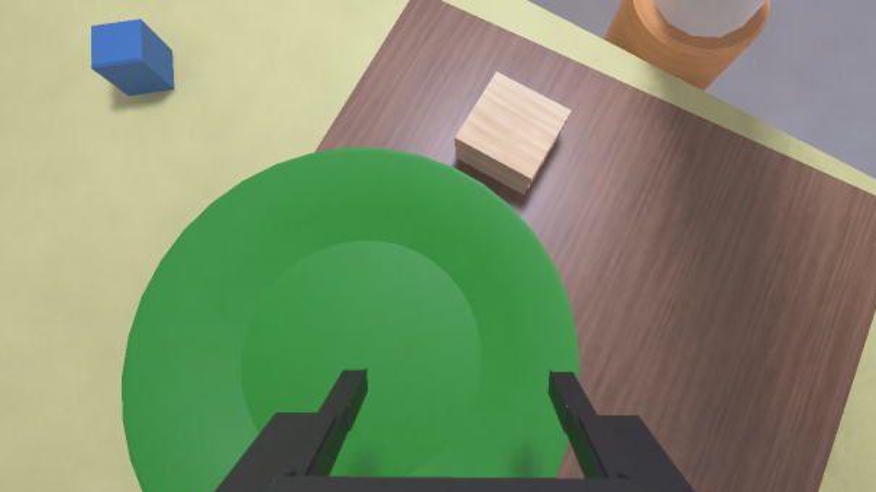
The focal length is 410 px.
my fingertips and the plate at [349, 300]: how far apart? 11.2 centimetres from the fingertips.
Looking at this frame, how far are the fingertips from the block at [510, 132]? It measures 14.9 centimetres.
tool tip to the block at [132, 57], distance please About 26.8 centimetres straight-line.
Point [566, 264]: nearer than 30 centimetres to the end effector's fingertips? yes
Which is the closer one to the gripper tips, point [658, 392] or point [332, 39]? Point [658, 392] — that one's closer.
